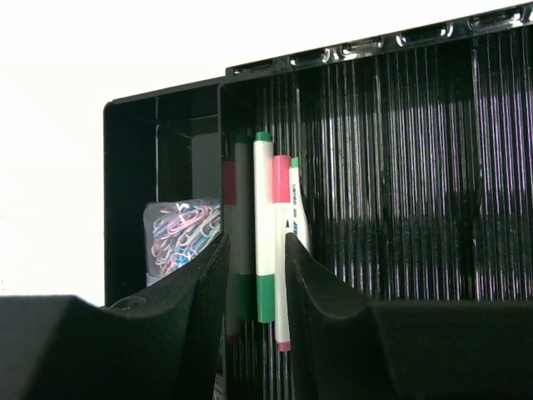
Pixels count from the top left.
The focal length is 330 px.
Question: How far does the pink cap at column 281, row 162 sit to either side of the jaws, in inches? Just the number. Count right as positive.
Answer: 0.6

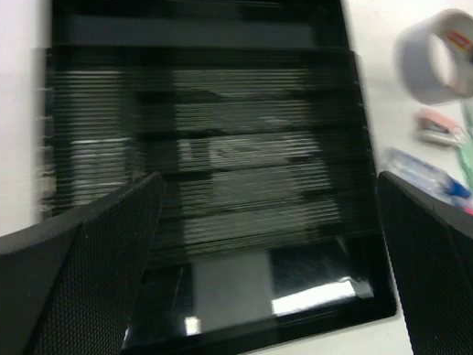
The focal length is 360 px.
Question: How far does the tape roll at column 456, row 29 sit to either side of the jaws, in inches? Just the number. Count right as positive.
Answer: 7.1

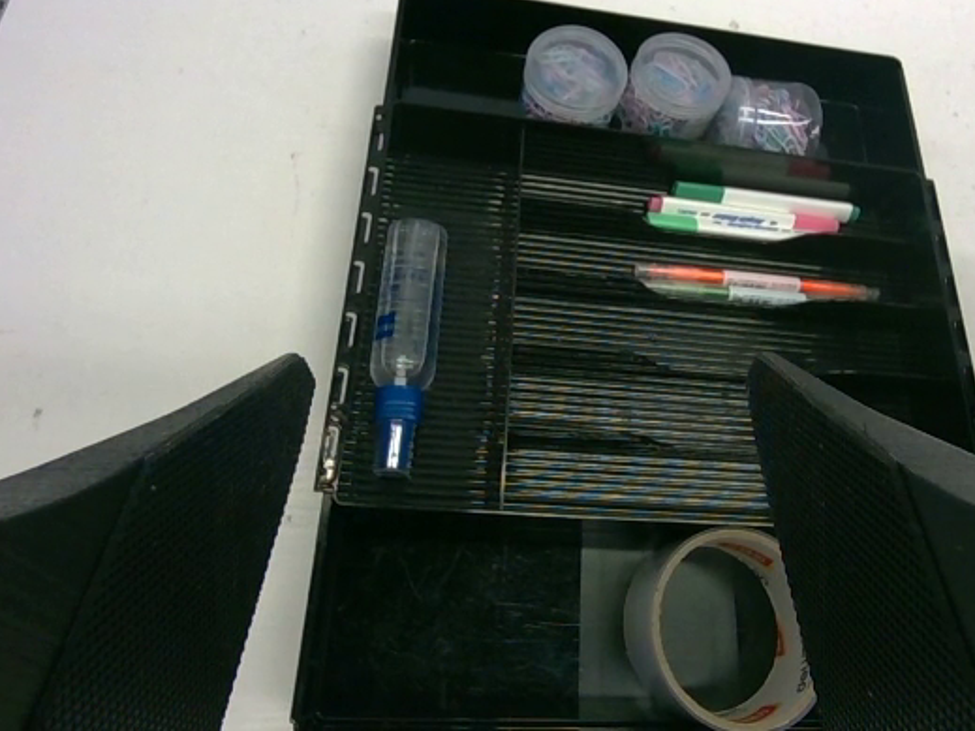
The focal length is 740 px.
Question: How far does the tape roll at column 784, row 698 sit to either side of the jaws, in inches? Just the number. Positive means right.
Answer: 4.3

